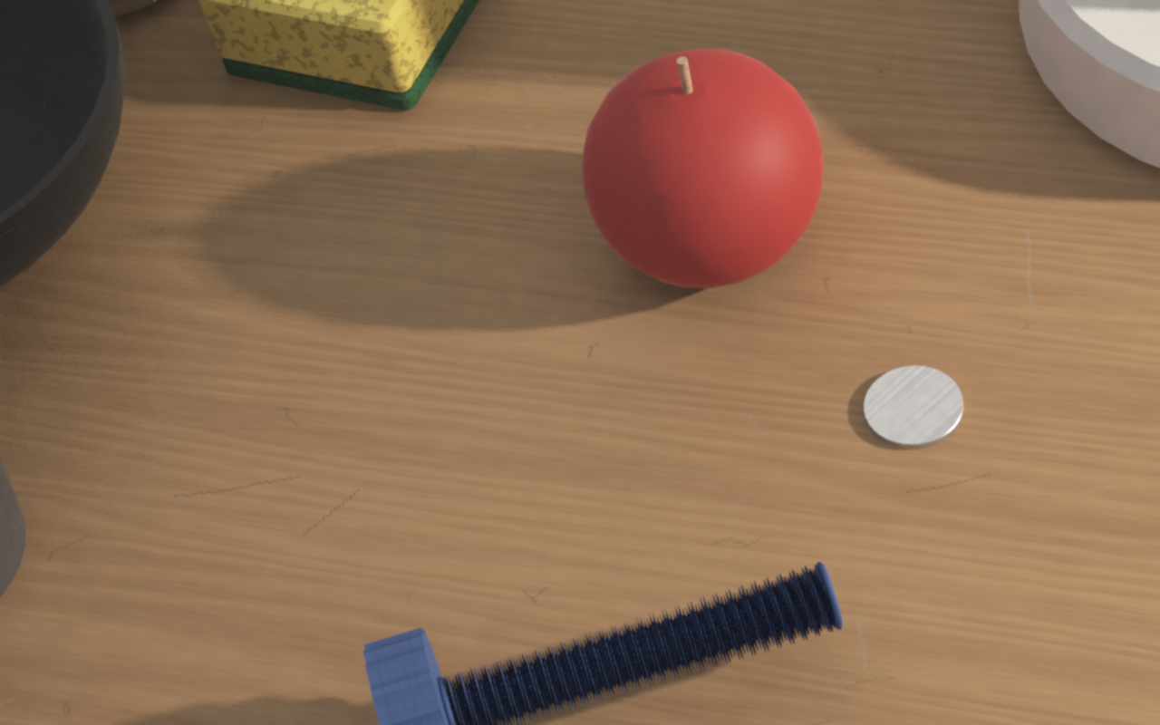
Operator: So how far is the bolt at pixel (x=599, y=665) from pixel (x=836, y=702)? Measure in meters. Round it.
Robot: Approx. 0.05 m.
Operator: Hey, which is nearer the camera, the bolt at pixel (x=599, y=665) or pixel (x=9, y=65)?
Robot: The bolt at pixel (x=599, y=665).
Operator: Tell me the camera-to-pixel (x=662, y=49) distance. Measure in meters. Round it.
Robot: Approx. 0.68 m.
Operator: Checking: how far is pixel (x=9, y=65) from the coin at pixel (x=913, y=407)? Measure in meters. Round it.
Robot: Approx. 0.28 m.
